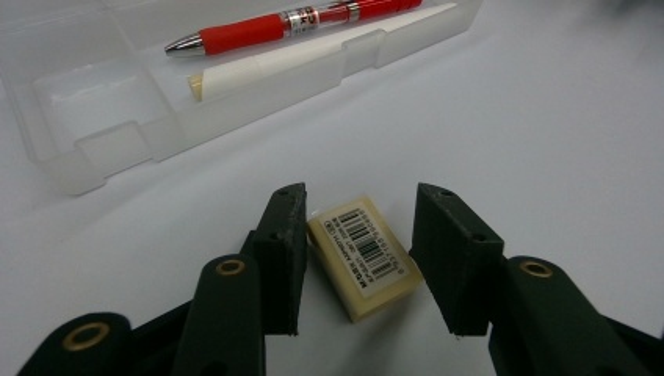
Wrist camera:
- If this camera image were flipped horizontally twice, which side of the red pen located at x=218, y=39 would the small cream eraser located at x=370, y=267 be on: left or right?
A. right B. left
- A.
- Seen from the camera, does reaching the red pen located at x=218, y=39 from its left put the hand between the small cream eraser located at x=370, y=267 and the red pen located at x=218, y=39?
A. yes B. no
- B.
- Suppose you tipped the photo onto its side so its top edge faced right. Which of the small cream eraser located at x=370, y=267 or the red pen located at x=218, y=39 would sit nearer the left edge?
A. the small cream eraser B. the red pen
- A.
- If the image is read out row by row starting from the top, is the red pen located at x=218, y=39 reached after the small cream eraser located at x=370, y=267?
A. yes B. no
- B.
